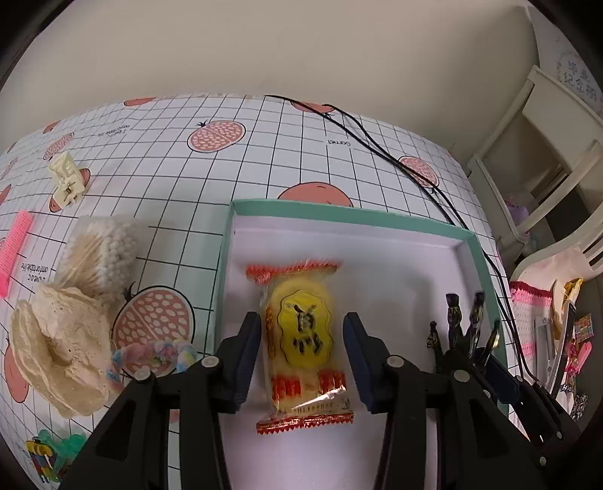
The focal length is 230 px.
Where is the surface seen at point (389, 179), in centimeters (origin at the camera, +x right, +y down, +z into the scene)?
(10.2, -9.1, 24.1)

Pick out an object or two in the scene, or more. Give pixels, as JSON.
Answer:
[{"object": "cream puff", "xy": [56, 346]}, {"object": "pink comb", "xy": [15, 252]}, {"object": "pastel fuzzy tie", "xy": [158, 350]}]

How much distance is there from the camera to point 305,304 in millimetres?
124

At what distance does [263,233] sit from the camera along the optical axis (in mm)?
173

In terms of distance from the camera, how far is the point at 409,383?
2.50 inches

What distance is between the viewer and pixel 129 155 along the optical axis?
0.634 ft

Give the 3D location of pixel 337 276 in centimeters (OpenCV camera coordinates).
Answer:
(2.7, 1.3, 16.9)

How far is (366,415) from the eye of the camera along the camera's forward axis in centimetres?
12.5

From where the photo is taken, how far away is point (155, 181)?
0.18 metres

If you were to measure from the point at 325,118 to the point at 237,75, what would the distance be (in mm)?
175

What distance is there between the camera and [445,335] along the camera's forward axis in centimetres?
16.2

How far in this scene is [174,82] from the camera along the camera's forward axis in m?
0.27

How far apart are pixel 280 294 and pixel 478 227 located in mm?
288

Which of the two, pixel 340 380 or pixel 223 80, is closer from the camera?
pixel 340 380

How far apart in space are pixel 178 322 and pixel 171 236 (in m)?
0.07

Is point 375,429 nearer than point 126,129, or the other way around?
point 375,429

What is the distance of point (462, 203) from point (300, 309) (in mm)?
287

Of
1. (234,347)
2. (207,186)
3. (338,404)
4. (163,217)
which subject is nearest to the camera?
(234,347)
